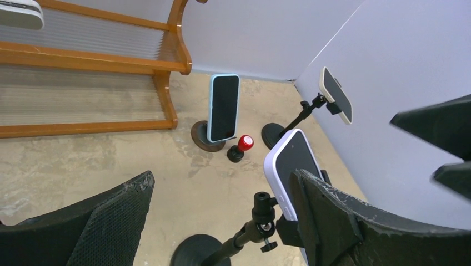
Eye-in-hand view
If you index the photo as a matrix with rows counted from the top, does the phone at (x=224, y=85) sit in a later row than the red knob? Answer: no
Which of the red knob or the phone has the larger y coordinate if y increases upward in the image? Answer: the phone
